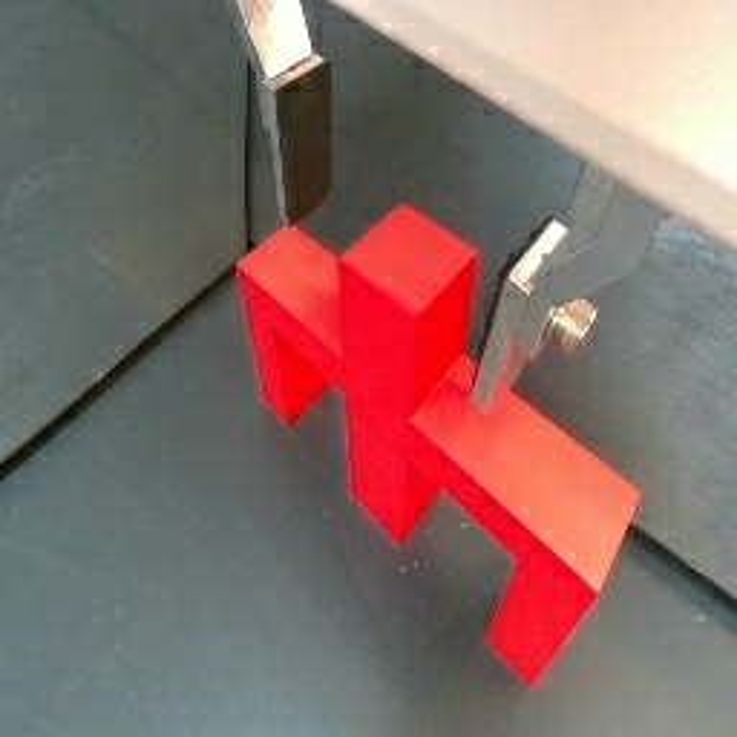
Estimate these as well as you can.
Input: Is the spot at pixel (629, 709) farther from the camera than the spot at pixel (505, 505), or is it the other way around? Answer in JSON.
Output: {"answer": "spot at pixel (629, 709)"}
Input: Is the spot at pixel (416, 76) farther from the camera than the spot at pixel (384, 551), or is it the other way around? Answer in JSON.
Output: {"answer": "spot at pixel (416, 76)"}
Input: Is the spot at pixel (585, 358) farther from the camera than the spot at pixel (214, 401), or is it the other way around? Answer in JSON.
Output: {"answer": "spot at pixel (214, 401)"}
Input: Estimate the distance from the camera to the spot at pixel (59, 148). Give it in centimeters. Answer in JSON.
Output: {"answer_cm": 23.2}
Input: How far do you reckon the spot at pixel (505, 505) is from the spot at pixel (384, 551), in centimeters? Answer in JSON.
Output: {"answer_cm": 7.8}
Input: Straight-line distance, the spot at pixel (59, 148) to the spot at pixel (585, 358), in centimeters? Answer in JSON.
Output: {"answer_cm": 27.2}
